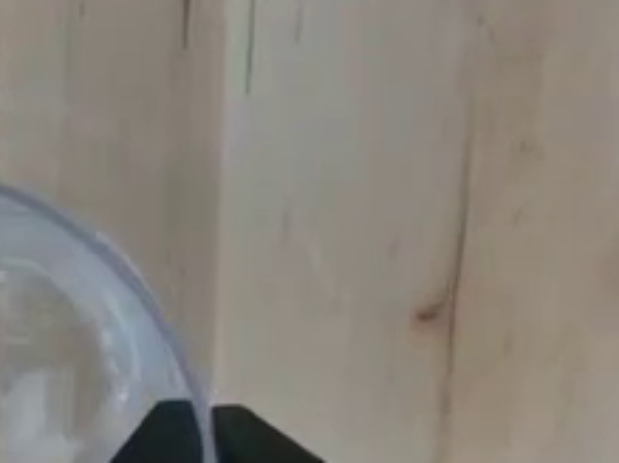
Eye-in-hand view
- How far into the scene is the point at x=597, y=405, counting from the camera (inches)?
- Somewhere near 7.2 in.
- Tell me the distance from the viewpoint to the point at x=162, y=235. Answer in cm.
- Looks like 17.7 cm.
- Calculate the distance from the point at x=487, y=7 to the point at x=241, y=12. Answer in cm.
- Roughly 4.5 cm.
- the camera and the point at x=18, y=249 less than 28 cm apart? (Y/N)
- Y.
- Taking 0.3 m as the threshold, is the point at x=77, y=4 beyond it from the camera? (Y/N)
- N.
